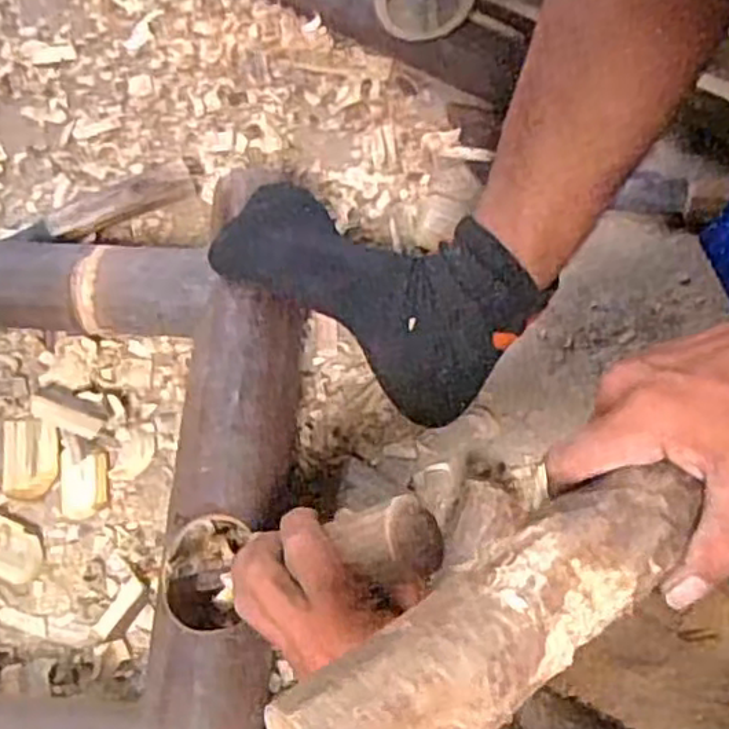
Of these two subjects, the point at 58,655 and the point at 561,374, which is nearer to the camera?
the point at 58,655

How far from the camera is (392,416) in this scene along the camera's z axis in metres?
0.654

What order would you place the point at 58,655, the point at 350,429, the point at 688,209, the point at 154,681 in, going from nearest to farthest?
the point at 154,681 < the point at 58,655 < the point at 350,429 < the point at 688,209

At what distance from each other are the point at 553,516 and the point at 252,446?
0.872ft

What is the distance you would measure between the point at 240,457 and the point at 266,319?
10.1cm

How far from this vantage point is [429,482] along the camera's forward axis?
2.078 ft

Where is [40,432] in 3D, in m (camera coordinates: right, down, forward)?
(-0.248, 0.052, 0.616)

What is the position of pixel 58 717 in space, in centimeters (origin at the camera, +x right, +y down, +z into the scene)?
(-19.2, 22.2, 49.4)

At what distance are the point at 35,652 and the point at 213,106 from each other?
19.44 inches

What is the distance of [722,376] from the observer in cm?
36.1

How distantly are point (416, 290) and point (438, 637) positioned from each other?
0.324 metres

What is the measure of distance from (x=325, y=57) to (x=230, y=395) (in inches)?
14.46

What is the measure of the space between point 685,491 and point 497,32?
506 millimetres

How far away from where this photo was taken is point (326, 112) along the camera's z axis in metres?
0.768

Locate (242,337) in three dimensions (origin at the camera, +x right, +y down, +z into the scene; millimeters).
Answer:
(-87, -18, 582)

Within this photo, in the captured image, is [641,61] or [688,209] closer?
[641,61]

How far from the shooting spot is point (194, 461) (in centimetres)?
54.7

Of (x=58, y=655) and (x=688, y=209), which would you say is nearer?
(x=58, y=655)

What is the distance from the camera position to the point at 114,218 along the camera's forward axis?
69.7 centimetres

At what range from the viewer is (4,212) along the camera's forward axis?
0.719 m

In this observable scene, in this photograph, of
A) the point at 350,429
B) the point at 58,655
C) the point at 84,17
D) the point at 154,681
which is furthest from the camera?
the point at 84,17

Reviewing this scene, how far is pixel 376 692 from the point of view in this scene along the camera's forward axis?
0.909 feet

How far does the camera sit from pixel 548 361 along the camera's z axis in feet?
2.214
